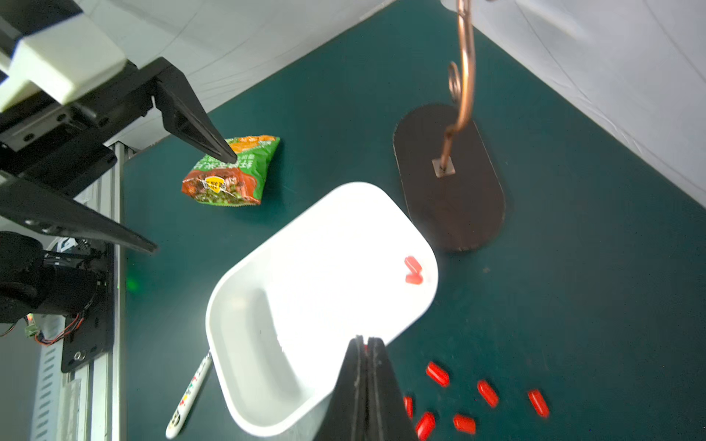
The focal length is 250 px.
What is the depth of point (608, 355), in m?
0.25
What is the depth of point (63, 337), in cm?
35.5
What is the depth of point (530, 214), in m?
0.32
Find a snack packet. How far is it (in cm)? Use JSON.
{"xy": [219, 182], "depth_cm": 35.9}
